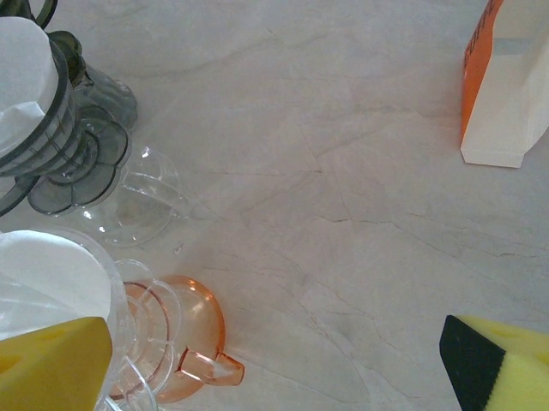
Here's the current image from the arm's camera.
Depth check: which is nearer the camera, the point at (x=457, y=252) or the point at (x=277, y=143)?
(A) the point at (x=457, y=252)
(B) the point at (x=277, y=143)
(A)

Is it the point at (x=535, y=183) or the point at (x=23, y=363) that's closer to the camera?
(A) the point at (x=535, y=183)
(B) the point at (x=23, y=363)
(B)

Give me the direct distance from the point at (x=23, y=363) to the point at (x=277, y=143).
(A) 30.9 centimetres
(B) 19.5 centimetres
(C) 49.2 centimetres
(A)

distance from camera to the point at (x=413, y=165)?
(A) 31.9 centimetres
(B) 118.6 centimetres
(C) 16.6 centimetres
(D) 61.5 centimetres
(A)

How far away from the viewer does the point at (x=541, y=221) sit?
(A) 5.0 centimetres
(B) 28.2 centimetres
(C) 8.9 centimetres
(D) 15.8 centimetres
(B)

Let me know whether the point at (x=488, y=22) is farther from the camera than 64 centimetres.
(A) Yes
(B) No
(B)

